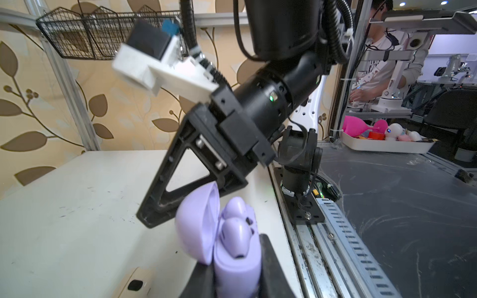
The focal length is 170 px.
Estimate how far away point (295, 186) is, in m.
0.381
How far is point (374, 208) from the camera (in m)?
0.361
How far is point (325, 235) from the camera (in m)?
0.307
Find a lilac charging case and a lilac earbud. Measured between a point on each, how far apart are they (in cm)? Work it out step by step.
Lilac charging case: at (199, 219), depth ≈ 7.4 cm
Lilac earbud: at (236, 234), depth ≈ 7.5 cm
Difference in the image plane ≈ 1.8 cm
Depth difference = 7.5 - 7.4 = 0.1 cm
Total distance = √(difference in the image plane² + depth difference²) = √(1.8² + 0.1²) = 1.8 cm
